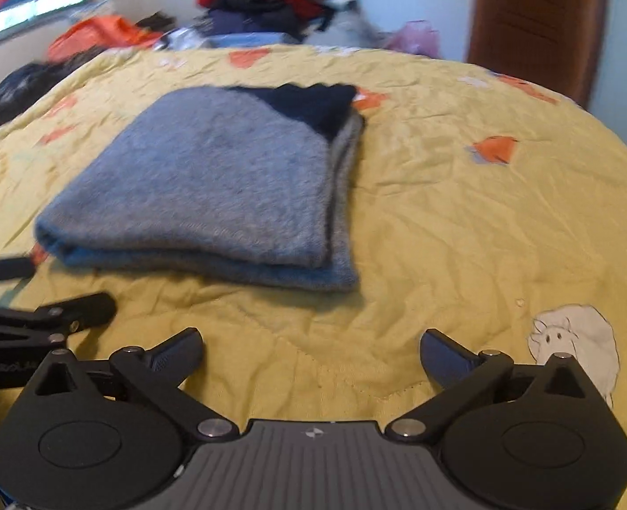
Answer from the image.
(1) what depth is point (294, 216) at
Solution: about 165 mm
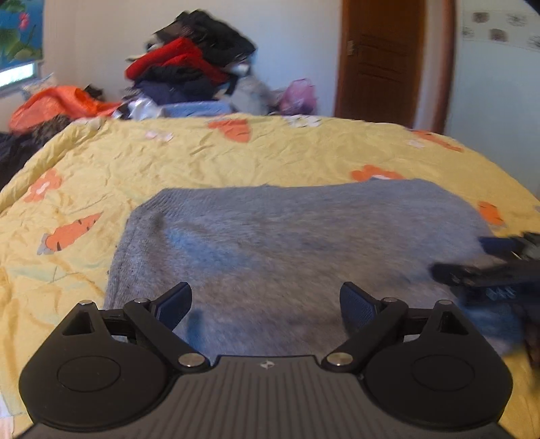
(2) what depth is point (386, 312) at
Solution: about 83 mm
